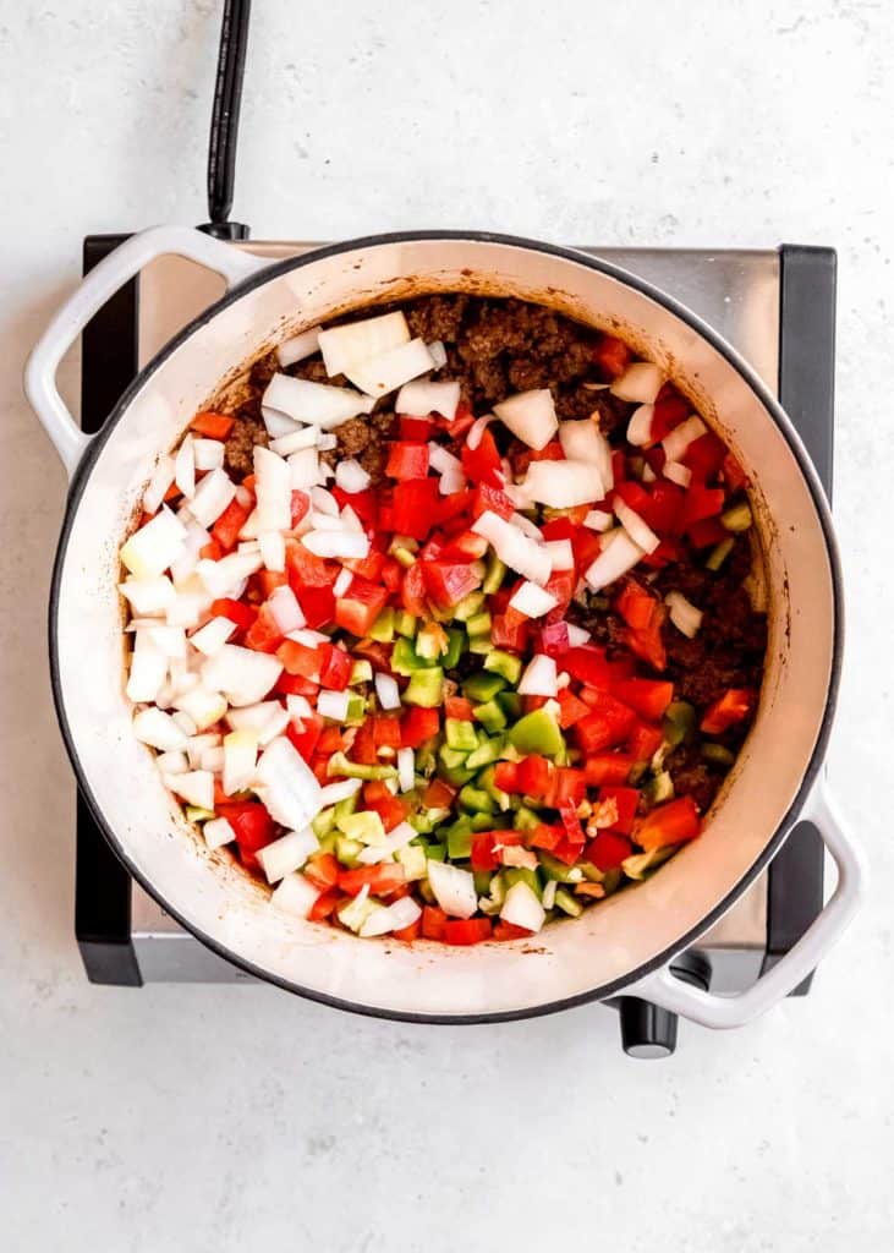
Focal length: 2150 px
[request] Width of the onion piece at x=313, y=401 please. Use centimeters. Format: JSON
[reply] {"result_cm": 1.5}
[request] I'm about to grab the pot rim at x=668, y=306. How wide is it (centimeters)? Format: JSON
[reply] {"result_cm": 25.5}
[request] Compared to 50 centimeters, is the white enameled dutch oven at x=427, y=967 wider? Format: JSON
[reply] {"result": false}
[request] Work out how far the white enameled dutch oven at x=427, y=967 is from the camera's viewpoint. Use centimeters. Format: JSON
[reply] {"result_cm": 74.4}
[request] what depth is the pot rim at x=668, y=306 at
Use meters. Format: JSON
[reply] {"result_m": 0.676}
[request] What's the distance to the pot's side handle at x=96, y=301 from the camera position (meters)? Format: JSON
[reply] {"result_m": 0.694}
